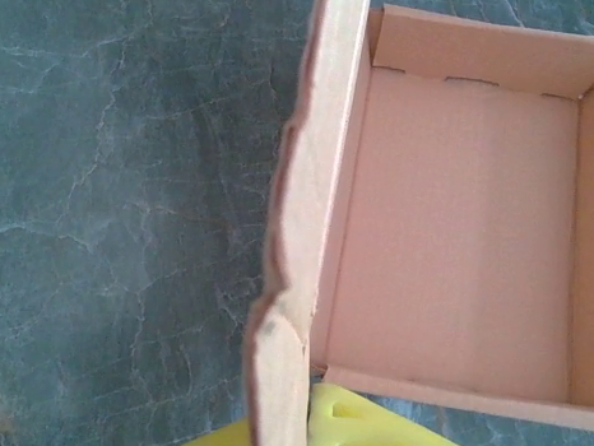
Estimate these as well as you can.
From where the picture was taken, the spot at (473, 61) is about 22.1 cm away.
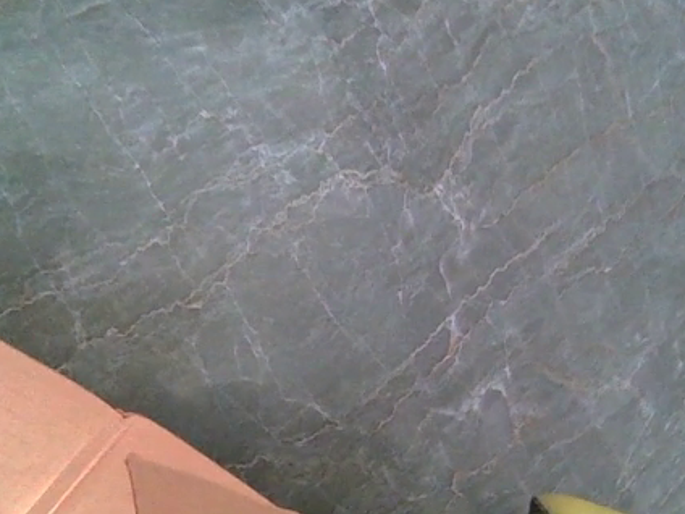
From where the picture was taken, the spot at (651, 385) is about 26.4 cm away.
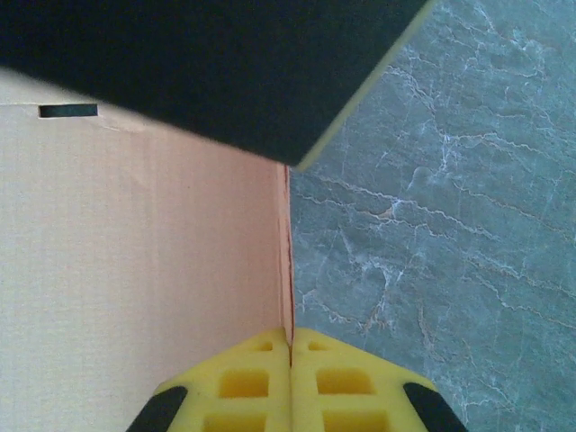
From where the picture was taken, the spot at (307, 386) is about 6.4 cm away.
